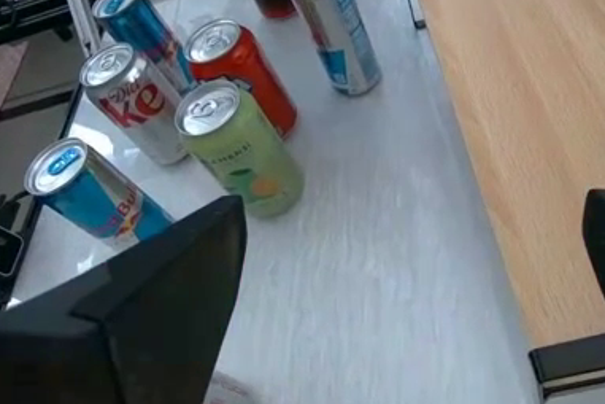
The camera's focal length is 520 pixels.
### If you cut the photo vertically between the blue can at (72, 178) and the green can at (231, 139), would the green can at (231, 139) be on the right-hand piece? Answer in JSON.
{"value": "yes"}

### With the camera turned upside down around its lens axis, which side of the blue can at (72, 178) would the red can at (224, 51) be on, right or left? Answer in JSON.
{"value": "left"}

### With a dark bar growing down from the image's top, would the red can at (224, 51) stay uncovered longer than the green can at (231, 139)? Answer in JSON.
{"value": "no"}

